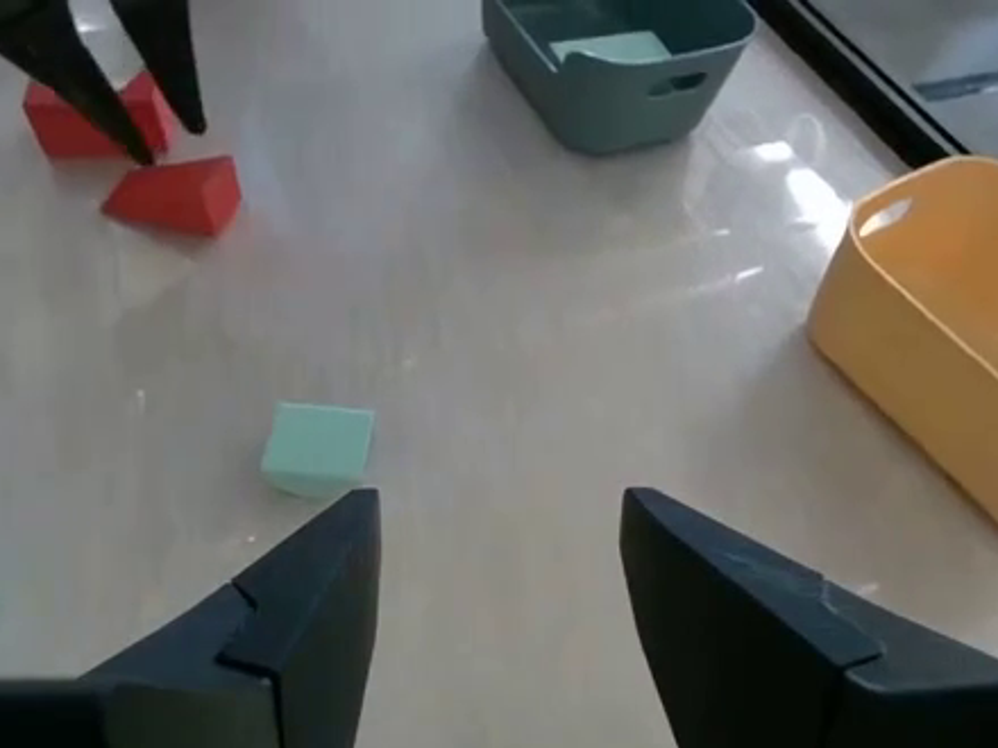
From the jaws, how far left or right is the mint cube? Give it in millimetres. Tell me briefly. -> It comes to 57mm to the left.
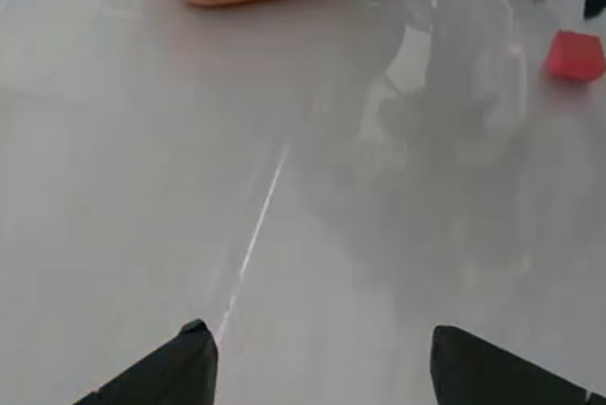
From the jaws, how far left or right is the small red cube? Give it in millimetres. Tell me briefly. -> It comes to 193mm to the right.
